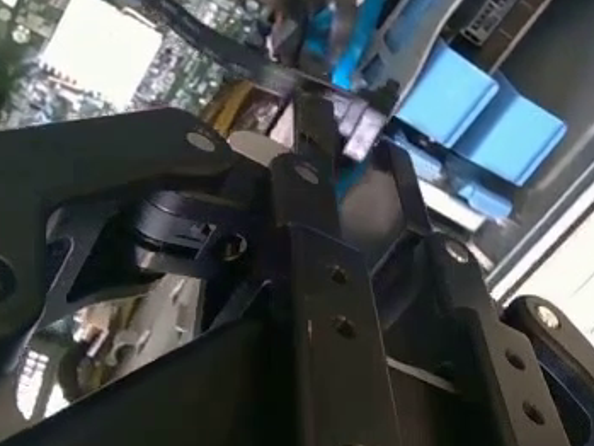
Query: What distance separates the point at column 506, row 19 from the camera? Tell me briefly.
Result: Close to 197 mm.
Query: How much distance separates the camera from the point at column 126, row 142? Tell me briefly.
Result: Looks like 101 mm.
Query: What's the range from the camera to the point at column 218, row 400? Tell me briefly.
Result: Estimated at 76 mm.
Query: When you look at this photo, can you tell me which of the two, the point at column 407, row 87 or the point at column 494, row 324, is positioned farther away from the camera that took it? Tell me briefly.
Result: The point at column 407, row 87 is farther.
Query: Find the depth of the point at column 85, row 356. Tell me briefly.
Result: It's 394 mm away.
